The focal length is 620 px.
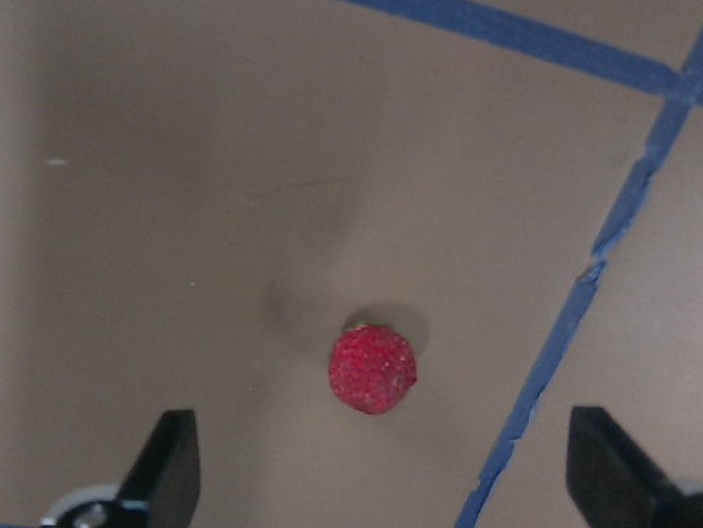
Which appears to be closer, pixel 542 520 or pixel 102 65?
pixel 102 65

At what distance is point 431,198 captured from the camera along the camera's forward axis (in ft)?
0.68

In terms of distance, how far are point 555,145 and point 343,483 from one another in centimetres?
15.7

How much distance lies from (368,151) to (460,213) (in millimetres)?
39

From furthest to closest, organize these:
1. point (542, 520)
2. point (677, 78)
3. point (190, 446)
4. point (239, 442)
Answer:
point (542, 520)
point (239, 442)
point (677, 78)
point (190, 446)

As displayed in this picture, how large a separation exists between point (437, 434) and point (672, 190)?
4.99 inches

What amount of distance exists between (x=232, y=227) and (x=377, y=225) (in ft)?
0.16

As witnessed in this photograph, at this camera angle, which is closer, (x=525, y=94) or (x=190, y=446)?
(x=190, y=446)

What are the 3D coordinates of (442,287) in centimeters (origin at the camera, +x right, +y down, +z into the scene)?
(3.3, 0.8, 22.3)

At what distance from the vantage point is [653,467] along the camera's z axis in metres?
0.12

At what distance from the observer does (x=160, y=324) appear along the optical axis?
21.6cm

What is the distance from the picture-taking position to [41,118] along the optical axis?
0.602 feet

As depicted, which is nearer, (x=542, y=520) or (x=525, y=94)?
(x=525, y=94)

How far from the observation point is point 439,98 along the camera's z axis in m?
0.19

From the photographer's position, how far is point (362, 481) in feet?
0.84

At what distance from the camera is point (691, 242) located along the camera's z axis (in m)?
0.23

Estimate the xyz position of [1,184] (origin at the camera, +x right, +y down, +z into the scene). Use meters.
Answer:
(-0.109, -0.025, 0.190)

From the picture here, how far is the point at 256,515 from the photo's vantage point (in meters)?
0.26

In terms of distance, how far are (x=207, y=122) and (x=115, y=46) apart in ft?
0.11

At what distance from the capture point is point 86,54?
0.18 metres

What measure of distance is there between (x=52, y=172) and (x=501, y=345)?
0.553 ft

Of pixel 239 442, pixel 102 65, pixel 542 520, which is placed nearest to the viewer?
pixel 102 65

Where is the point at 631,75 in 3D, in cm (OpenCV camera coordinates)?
(8.9, -6.0, 19.8)
